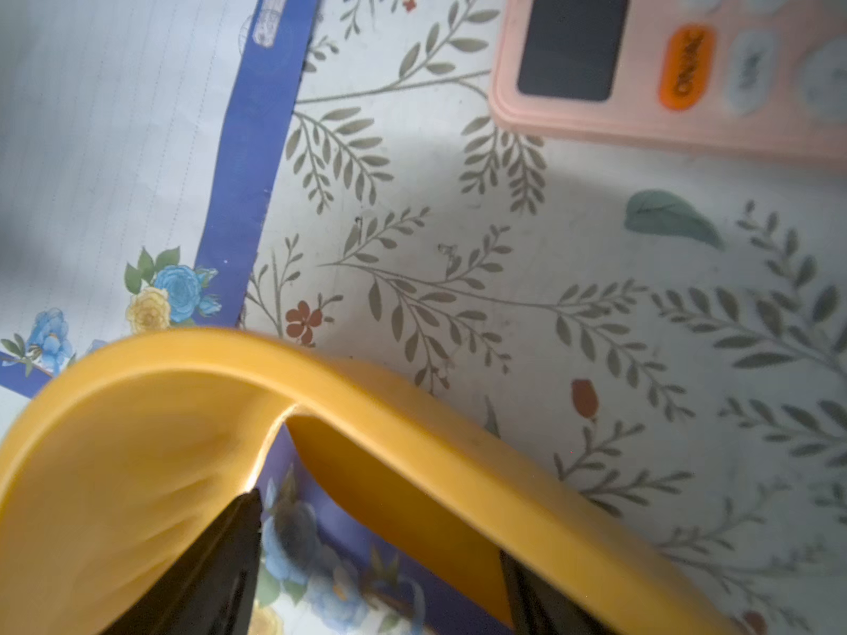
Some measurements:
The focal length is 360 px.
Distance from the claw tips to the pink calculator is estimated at 125mm.
